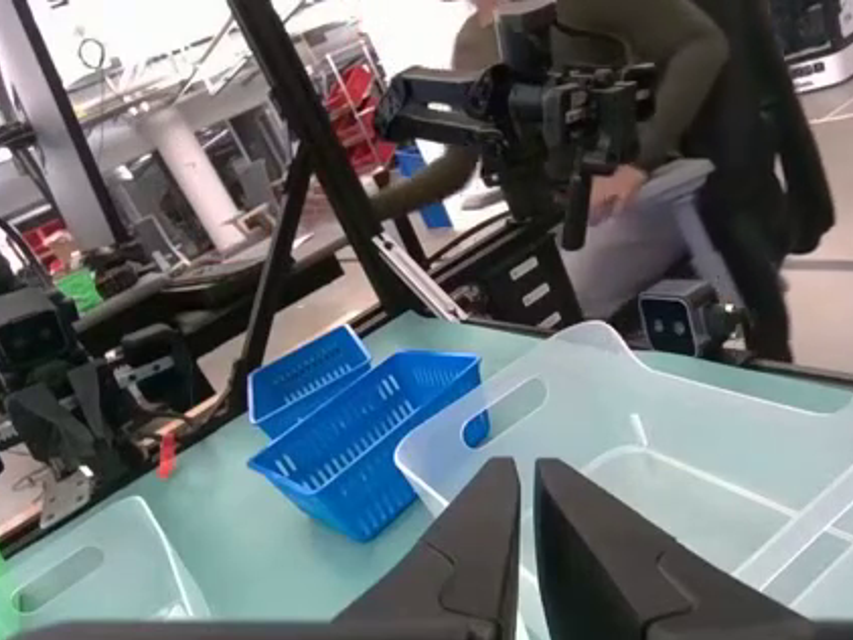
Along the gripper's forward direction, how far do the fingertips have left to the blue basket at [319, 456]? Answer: 13.0 in
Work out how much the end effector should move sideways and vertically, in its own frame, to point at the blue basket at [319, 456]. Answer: Left: 4.6 in; down: 6.5 in
